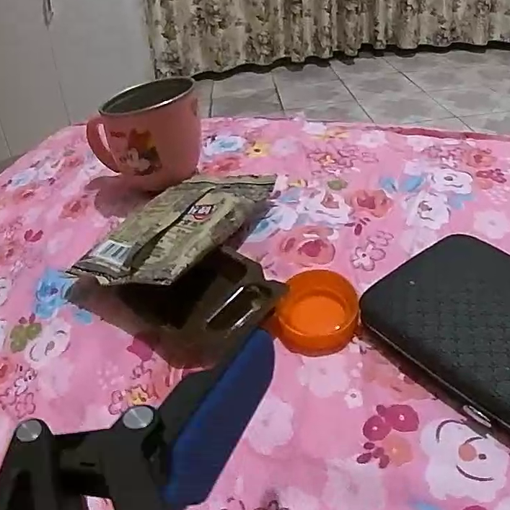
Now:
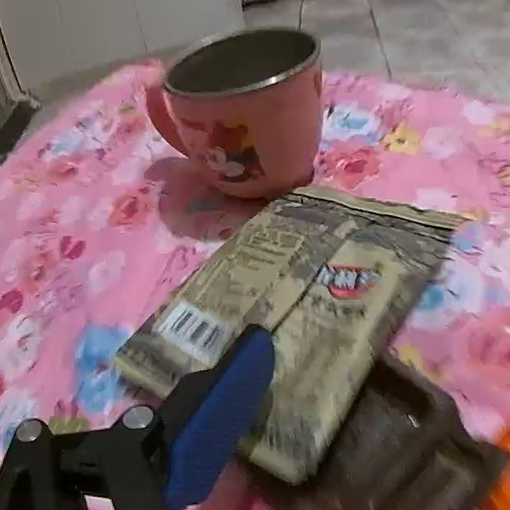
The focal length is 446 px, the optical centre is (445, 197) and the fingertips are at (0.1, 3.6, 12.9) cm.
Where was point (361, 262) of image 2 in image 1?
[214, 201]
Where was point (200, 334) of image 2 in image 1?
[118, 253]
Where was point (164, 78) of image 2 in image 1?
[97, 114]
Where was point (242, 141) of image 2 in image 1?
[147, 142]
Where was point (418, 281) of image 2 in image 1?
[247, 209]
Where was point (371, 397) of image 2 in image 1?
[219, 279]
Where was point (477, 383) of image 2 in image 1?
[280, 263]
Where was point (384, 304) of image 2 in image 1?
[223, 215]
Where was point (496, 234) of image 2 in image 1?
[311, 192]
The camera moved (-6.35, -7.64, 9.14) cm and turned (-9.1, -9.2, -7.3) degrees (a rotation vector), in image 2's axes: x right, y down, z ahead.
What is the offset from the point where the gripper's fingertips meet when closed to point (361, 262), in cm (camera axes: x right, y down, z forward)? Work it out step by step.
Same point in image 1: (214, 201)
Lens distortion: noticeable, but triangulation still works here
Without the rotation = (214, 201) rotated by (9.1, 9.2, 7.3) degrees = (301, 108)
Disparity in y = 108 − 262 = -154 px
Pixels from centre = 108 − 197 = -89 px
Depth = (focal length × move down − pixels from centre × move ahead) / disparity = (446 × (-7.64) − (-89) × 9.14) / (-154) = (-3407.44 − (-813.46)) / (-154) = -2593.98 / (-154) = 16.8 cm
Right of the camera = (x − centre x) × depth / focal length = (361 − 445) × 16.8 / 446 = -3.2 cm
Down from the camera = (y − centre y) × depth / focal length = (262 − 197) × 16.8 / 446 = 2.4 cm
From the fingertips = (right, down, depth) − fingertips = (-3.2, 2.4, 16.8) − (0.1, 3.6, 12.9) = (-3.3, -1.2, 3.9) cm
If I closed now, would that point be between the fingertips? no
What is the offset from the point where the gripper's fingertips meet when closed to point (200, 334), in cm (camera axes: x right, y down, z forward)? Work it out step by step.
Same point in image 1: (118, 253)
Lens distortion: too large to triangulate
Estimated depth ≈ 14.1 cm
Right of the camera ≈ -9.1 cm
Down from the camera ≈ 5.1 cm
From the fingertips = (right, down, depth) − fingertips = (-9.1, 5.1, 14.1) − (0.1, 3.6, 12.9) = (-9.2, 1.5, 1.2) cm
If I closed now, would that point be between the fingertips? no
